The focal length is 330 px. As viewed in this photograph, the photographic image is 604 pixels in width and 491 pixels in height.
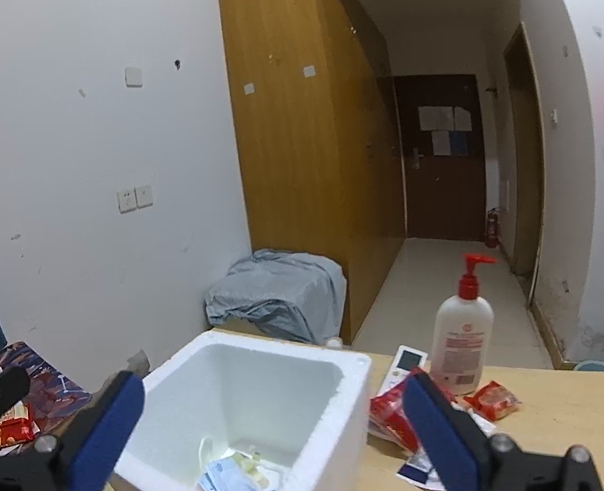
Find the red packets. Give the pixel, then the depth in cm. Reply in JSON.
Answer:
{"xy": [393, 415], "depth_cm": 31.9}

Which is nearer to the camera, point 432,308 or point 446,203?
point 432,308

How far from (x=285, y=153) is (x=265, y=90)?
14.80 inches

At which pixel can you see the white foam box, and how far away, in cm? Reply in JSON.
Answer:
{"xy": [340, 430], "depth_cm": 17.8}

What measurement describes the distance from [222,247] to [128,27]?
4.079ft

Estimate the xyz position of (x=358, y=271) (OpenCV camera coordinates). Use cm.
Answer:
(34.7, 15.5, 195.6)

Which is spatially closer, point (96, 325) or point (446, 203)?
point (96, 325)

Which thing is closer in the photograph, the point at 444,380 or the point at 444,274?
the point at 444,380

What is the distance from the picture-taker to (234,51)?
5.352ft

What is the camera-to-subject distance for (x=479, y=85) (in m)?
3.15

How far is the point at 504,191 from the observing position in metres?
3.01

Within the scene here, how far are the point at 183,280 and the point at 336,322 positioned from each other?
2.619 feet

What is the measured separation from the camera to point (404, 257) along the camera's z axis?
130.52 inches

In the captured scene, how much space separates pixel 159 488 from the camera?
0.440 feet

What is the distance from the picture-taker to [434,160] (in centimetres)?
367.0

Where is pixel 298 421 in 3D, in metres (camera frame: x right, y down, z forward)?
(-0.001, 0.171, 0.283)

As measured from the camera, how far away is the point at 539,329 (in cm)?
167.5

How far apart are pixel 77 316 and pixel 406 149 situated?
3.83 metres

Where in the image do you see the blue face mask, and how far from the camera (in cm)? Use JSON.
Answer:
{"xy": [231, 486], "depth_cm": 22.1}

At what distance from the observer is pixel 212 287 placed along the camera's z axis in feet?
5.29
